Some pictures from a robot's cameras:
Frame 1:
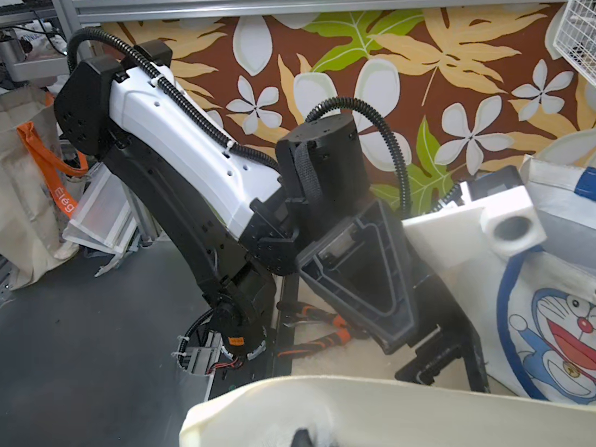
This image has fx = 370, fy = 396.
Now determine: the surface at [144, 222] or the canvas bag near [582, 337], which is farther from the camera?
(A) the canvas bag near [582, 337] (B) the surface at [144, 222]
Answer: (B)
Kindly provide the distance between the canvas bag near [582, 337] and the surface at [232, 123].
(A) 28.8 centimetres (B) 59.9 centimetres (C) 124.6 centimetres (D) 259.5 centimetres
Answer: (B)
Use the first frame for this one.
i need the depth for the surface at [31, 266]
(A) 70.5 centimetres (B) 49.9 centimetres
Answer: (A)
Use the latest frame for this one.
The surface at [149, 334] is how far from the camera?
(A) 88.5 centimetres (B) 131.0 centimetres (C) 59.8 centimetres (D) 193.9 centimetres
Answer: (C)
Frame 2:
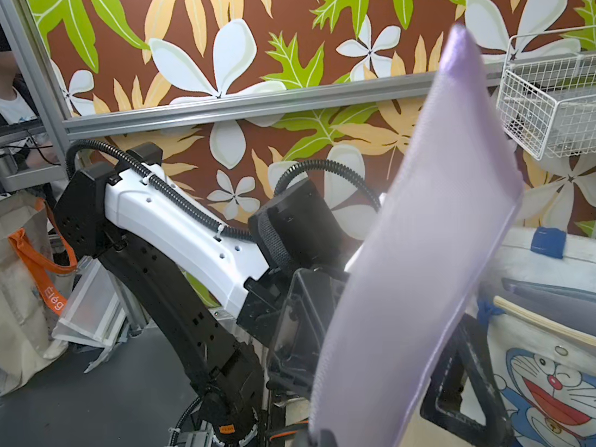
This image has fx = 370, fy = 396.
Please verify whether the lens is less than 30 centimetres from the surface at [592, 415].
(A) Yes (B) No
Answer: (B)
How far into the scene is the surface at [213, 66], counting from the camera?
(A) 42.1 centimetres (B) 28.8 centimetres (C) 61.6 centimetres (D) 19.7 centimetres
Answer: (C)
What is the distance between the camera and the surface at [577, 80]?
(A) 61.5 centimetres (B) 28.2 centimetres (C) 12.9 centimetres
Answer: (A)
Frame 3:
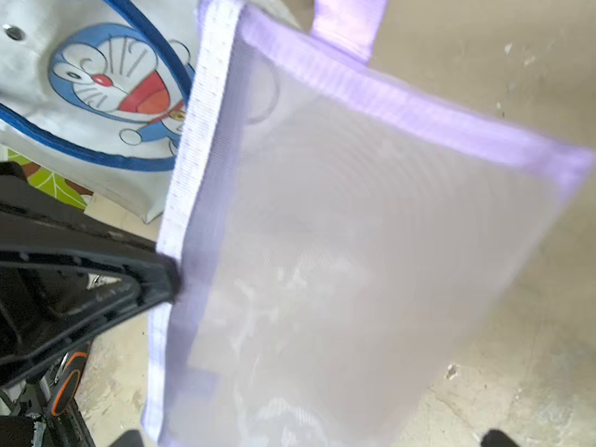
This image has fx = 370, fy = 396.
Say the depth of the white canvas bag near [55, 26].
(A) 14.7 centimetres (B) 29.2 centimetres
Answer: (B)
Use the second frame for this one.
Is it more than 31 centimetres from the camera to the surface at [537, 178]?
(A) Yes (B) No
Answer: (A)
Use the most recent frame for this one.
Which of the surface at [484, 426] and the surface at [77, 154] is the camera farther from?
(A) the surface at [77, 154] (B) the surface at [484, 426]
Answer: (A)
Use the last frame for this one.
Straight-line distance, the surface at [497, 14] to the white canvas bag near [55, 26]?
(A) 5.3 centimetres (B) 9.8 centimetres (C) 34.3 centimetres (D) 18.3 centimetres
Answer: (C)
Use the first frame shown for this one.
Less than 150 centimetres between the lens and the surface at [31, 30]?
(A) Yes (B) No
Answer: (A)
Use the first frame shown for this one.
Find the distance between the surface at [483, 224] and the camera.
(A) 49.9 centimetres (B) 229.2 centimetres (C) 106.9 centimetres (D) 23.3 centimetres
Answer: (D)
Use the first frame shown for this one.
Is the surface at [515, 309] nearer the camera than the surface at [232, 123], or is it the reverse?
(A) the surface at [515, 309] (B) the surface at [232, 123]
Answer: (A)
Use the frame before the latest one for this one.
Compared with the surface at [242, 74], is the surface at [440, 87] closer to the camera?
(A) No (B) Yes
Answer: (B)
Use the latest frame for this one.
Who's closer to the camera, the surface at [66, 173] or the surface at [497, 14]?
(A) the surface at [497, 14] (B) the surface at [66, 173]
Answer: (A)
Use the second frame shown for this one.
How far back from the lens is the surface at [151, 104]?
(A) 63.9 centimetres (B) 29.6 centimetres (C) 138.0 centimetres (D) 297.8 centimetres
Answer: (A)
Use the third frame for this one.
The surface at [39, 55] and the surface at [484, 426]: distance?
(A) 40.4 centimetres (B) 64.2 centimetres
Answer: (A)
